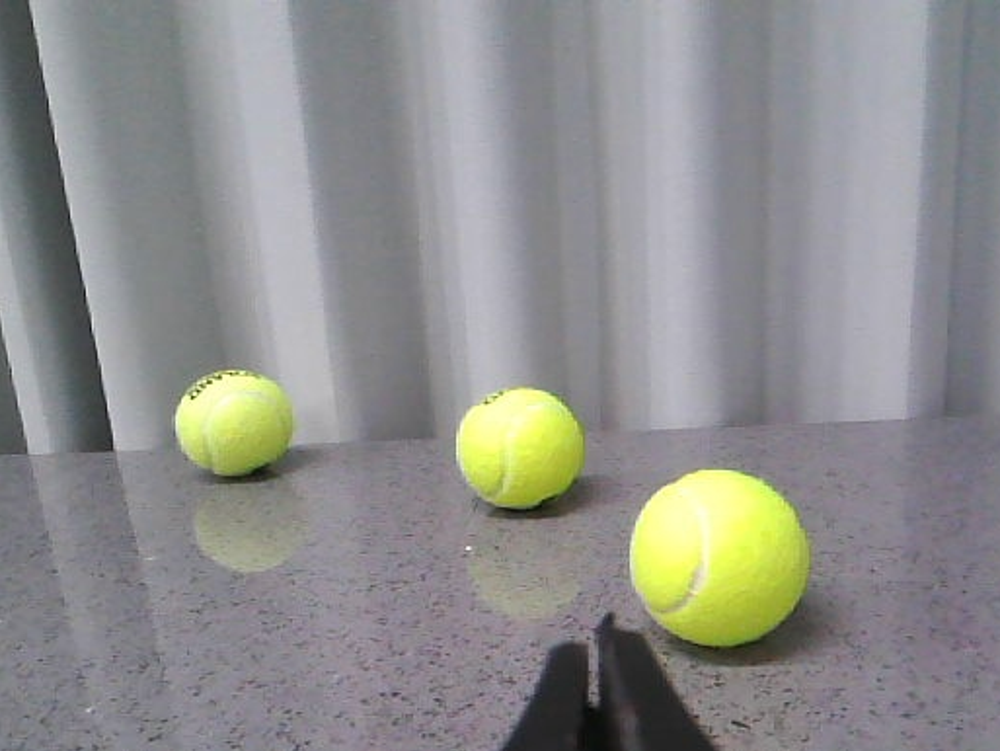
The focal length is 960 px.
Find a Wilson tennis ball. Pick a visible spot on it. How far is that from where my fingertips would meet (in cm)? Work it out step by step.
Where the fingertips would meet: at (607, 709), depth ~ 11.7 cm
Wilson tennis ball: at (234, 418), depth ~ 57.5 cm
Forward = object depth - fingertip depth = 57.5 - 11.7 = 45.8 cm
Right of the fingertips ~ -21.0 cm
Down from the fingertips ~ -4.8 cm
Straight-line distance = sqrt(forward**2 + right**2 + down**2) = sqrt(45.8**2 + (-21.0)**2 + (-4.8)**2) = 50.6 cm
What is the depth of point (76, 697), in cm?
35.6
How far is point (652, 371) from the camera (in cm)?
68.2
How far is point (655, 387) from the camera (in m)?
0.68
